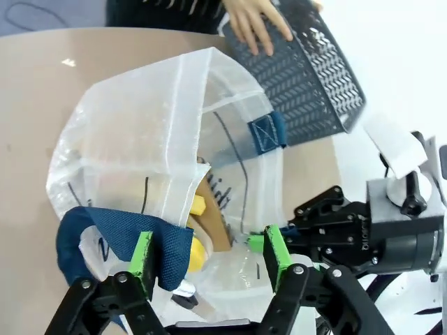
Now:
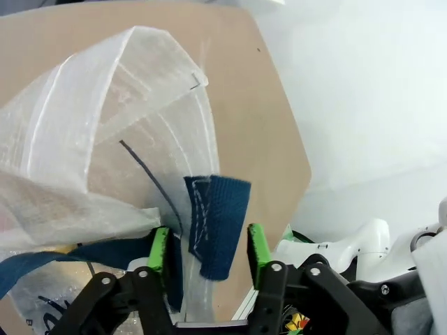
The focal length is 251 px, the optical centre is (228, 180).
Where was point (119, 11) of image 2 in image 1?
[199, 43]
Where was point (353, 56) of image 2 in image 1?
[400, 107]
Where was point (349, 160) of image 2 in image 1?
hidden
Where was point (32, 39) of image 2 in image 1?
[131, 50]
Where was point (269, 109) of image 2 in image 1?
[313, 145]
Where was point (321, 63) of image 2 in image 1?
[370, 112]
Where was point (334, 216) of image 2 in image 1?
hidden
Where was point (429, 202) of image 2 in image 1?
out of view
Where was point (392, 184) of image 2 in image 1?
hidden
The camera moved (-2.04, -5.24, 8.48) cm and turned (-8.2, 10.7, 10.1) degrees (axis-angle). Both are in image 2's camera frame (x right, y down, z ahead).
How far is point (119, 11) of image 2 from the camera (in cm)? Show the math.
In image 1: (199, 43)
Lens distortion: too large to triangulate
Estimated depth ≈ 31.5 cm
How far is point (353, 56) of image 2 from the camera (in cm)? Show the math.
In image 1: (400, 107)
Lens distortion: too large to triangulate
Estimated depth ≈ 92.9 cm
